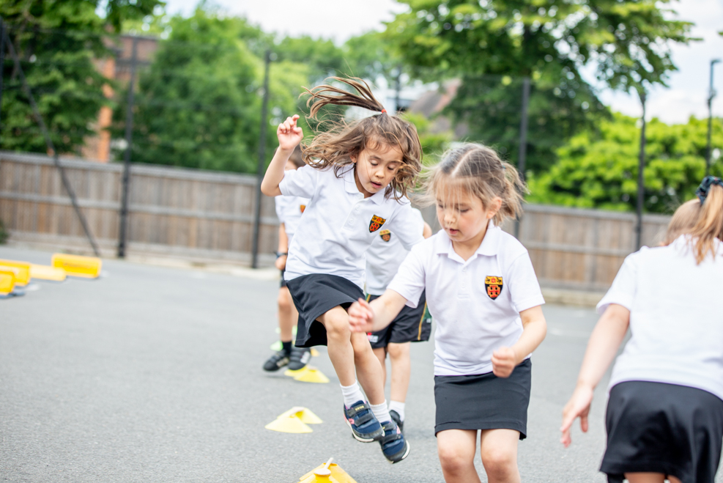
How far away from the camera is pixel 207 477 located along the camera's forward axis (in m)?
3.14

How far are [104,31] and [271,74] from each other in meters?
21.8

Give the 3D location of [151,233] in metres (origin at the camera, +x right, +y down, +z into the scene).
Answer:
(-4.41, -0.17, 13.42)

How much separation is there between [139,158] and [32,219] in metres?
5.71

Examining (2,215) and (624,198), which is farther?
(624,198)

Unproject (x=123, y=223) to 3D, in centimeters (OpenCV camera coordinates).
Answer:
(-490, -36, 1316)

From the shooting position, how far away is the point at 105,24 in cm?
1729

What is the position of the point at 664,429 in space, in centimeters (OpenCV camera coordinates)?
(93, 58, 195)

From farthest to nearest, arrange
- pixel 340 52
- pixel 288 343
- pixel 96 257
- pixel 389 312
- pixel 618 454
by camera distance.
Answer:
pixel 340 52 > pixel 96 257 > pixel 288 343 > pixel 389 312 > pixel 618 454

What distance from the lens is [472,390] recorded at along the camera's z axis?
260 cm

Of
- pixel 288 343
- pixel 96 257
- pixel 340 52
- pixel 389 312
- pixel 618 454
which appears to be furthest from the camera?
pixel 340 52

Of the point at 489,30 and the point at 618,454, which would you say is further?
the point at 489,30

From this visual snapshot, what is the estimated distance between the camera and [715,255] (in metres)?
2.10

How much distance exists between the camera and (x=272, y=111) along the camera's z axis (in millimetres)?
28613

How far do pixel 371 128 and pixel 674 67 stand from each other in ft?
47.6

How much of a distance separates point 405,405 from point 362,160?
228 centimetres

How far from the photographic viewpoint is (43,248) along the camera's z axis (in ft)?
43.6

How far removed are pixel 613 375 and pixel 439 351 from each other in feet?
2.51

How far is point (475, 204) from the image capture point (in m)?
2.57

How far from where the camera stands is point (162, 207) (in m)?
13.4

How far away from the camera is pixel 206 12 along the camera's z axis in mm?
28298

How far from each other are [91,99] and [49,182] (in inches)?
112

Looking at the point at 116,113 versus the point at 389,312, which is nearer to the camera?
the point at 389,312
